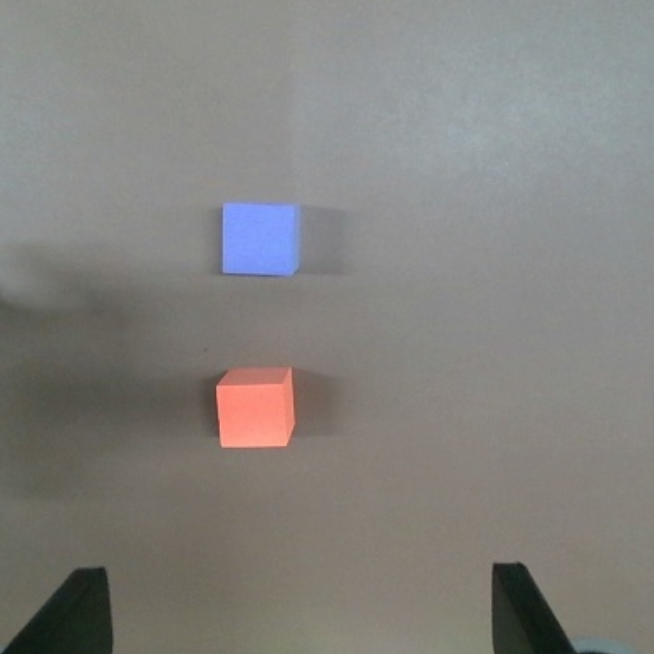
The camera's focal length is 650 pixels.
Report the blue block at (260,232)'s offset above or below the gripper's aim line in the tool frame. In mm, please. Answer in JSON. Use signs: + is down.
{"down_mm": -105}
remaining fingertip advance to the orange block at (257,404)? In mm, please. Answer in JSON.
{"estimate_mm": 427}
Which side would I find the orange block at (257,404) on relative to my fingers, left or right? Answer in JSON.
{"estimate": "left"}
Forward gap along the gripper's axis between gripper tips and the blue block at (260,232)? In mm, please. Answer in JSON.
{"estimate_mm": 406}
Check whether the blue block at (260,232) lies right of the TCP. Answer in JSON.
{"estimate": false}
